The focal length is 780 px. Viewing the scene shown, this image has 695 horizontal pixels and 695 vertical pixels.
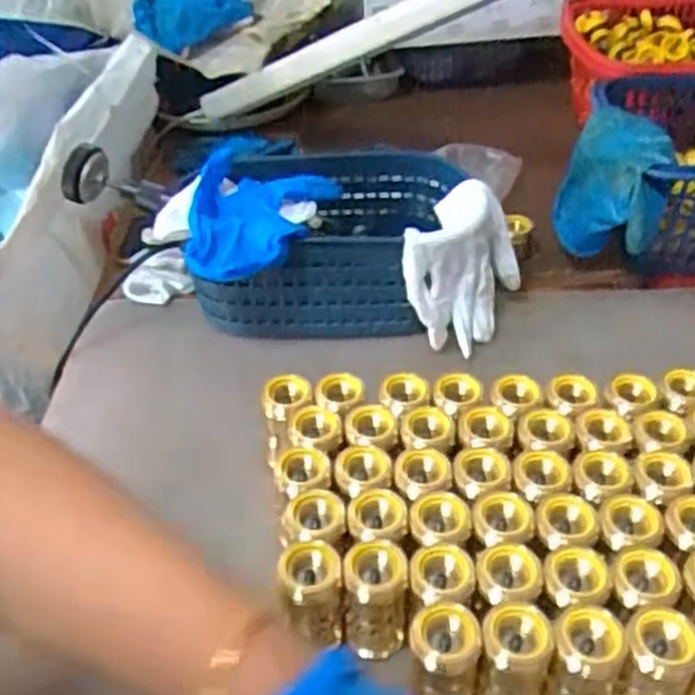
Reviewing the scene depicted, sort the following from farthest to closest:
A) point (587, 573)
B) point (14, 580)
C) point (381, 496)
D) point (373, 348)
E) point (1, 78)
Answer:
point (1, 78) → point (373, 348) → point (381, 496) → point (587, 573) → point (14, 580)

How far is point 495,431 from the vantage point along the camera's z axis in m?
0.45

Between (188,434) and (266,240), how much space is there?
0.14 m

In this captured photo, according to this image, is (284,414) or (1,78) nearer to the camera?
(284,414)

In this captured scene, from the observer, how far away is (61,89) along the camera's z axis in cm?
72.9

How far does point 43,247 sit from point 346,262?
0.815ft

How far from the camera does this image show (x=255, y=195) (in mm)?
572

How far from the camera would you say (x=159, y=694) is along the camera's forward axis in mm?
263

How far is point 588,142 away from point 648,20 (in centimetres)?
27.8

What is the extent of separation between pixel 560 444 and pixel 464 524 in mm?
79

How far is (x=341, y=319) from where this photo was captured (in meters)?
0.59

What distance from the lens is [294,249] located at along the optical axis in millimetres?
547

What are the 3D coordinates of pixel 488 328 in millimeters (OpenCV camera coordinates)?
(106, -14, 592)

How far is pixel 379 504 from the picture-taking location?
41.3cm

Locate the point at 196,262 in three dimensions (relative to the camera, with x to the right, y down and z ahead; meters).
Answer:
(-0.104, -0.058, 0.538)

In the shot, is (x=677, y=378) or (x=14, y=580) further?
(x=677, y=378)

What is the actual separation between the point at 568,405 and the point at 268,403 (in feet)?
0.58

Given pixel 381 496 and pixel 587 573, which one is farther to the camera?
pixel 381 496

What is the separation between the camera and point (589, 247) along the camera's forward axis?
633 mm

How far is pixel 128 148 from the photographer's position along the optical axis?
732mm

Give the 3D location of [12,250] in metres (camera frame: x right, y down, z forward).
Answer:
(-0.242, -0.070, 0.565)

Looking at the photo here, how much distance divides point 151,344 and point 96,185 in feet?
0.43

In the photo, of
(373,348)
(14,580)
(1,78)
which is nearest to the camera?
(14,580)
